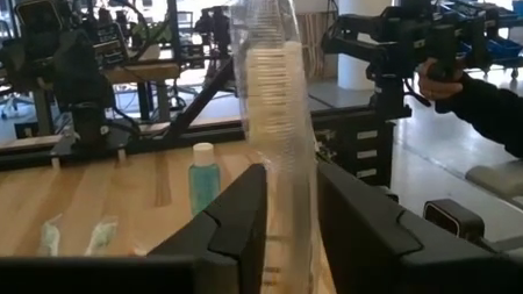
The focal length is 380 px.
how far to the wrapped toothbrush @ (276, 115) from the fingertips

approx. 1.8 centimetres

